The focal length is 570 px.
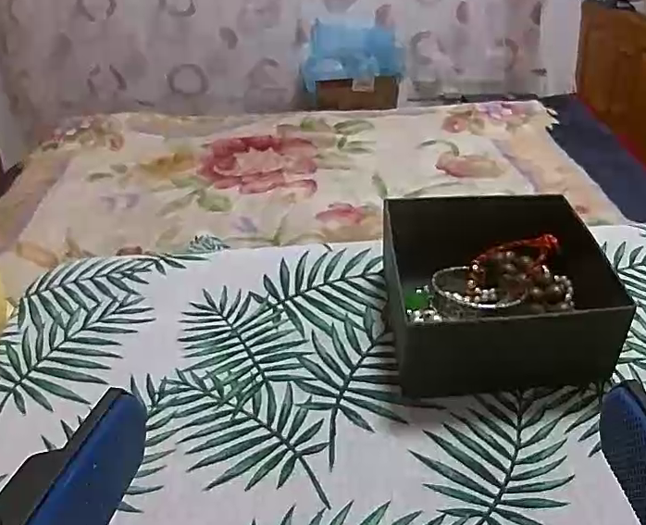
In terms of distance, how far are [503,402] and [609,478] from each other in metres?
0.07

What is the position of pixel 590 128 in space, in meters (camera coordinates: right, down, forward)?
(0.688, -0.344, 1.330)

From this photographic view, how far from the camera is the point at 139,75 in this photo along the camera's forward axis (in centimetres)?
204.3

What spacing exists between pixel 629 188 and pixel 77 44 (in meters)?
1.95

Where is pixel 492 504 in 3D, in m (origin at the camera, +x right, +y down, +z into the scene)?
(0.078, 0.116, 0.246)

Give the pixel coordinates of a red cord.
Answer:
[546, 243]

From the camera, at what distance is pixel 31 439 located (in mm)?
286

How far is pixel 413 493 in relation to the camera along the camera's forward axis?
10.06 inches

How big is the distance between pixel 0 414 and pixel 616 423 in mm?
332

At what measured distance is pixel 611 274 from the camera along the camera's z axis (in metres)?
0.30

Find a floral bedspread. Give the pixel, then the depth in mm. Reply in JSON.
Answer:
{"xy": [282, 167], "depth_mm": 1226}

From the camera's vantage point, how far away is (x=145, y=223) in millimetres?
1029

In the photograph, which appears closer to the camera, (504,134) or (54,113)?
(504,134)

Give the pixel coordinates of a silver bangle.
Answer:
(454, 286)

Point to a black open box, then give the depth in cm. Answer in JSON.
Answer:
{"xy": [513, 344], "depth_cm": 28.0}

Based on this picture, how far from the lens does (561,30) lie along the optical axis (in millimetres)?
2087

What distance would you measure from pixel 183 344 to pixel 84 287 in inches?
4.30

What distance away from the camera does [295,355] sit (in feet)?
1.12

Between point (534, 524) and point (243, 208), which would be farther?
point (243, 208)

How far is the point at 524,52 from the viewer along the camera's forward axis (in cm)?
209.2

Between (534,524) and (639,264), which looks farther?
(639,264)
